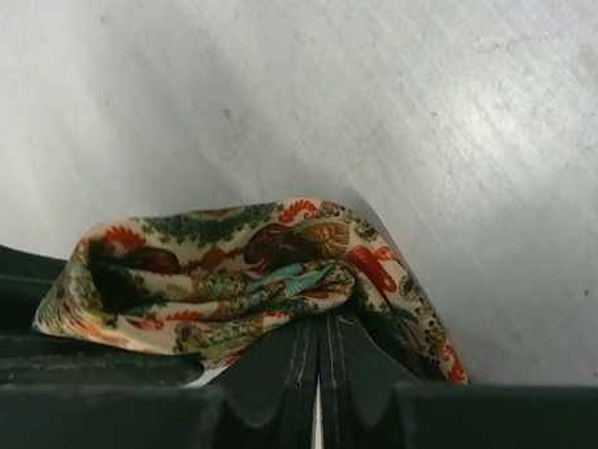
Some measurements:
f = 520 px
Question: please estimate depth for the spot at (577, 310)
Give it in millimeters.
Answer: About 108 mm from the camera.

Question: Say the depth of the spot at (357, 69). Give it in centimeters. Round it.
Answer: It's about 13 cm away.

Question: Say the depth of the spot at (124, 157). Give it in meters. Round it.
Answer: Roughly 0.21 m.

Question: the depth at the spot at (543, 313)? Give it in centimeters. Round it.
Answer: 11 cm.

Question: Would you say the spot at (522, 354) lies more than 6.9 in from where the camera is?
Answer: nope

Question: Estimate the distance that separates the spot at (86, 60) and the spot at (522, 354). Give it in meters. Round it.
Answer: They're about 0.19 m apart.

